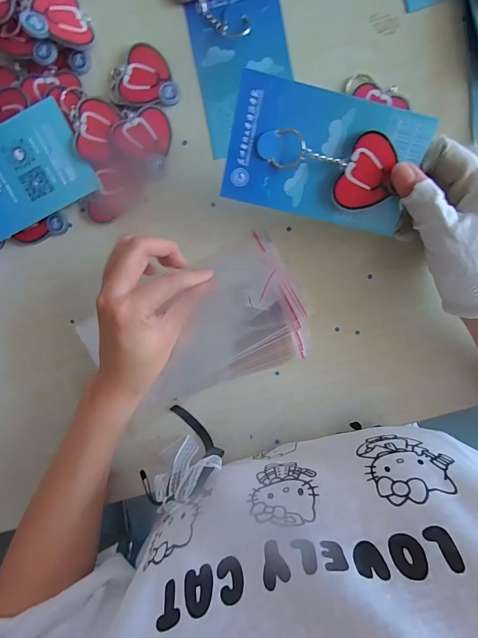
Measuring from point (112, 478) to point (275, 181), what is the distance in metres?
0.31

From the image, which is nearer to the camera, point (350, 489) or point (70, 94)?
point (350, 489)

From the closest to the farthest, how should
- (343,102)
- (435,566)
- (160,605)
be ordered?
1. (435,566)
2. (160,605)
3. (343,102)

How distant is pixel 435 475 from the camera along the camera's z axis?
0.631 feet

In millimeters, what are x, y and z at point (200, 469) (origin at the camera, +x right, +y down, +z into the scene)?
(-27, 108, 236)

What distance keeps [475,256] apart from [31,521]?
0.39 metres

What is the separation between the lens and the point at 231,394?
32.1 centimetres

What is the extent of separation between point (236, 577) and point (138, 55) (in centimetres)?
38.9

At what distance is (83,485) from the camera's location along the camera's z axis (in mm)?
263

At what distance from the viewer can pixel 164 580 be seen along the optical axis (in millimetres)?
192

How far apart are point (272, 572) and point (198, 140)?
0.32 m

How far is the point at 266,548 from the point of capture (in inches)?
7.08

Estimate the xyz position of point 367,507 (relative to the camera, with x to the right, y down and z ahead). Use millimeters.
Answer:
(75, 110, 192)

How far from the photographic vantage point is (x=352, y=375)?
0.31 m

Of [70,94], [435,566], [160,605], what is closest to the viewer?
[435,566]

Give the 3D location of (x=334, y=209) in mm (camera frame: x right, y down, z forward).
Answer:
(71, -81, 245)

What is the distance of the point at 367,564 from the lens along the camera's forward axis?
0.17 metres

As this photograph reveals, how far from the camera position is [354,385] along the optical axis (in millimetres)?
309

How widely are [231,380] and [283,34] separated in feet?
1.00

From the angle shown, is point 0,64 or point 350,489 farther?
point 0,64

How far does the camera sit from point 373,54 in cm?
27.7

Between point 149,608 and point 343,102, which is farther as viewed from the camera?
point 343,102

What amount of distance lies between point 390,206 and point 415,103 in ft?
0.36
